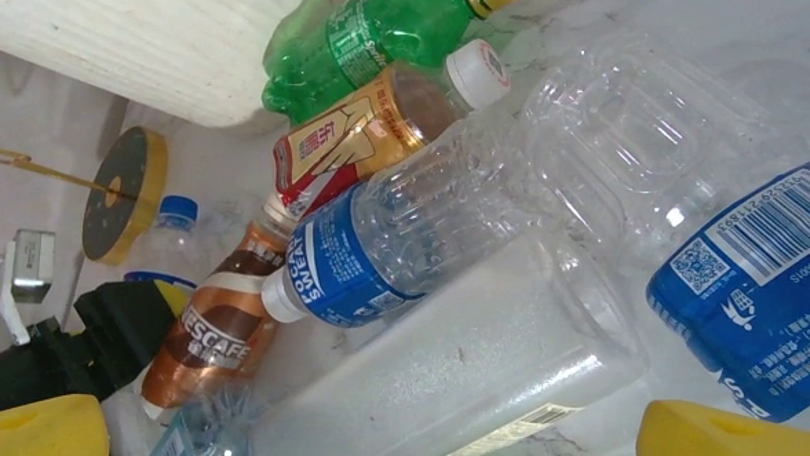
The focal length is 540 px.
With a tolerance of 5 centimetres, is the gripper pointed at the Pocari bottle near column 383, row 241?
yes
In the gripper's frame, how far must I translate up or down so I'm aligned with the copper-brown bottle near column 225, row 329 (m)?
down: 0.127 metres
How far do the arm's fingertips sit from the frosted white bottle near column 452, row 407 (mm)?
104 millimetres
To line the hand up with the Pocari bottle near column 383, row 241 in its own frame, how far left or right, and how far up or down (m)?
right: 0.004 metres; down: 0.034 metres
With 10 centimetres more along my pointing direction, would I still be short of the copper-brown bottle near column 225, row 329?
yes
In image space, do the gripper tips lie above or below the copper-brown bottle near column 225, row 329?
below
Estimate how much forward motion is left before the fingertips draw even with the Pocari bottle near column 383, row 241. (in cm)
13.6 centimetres
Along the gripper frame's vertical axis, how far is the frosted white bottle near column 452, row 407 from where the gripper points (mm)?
down: 67 millimetres
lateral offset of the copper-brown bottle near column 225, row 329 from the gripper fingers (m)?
left: 0.090 metres
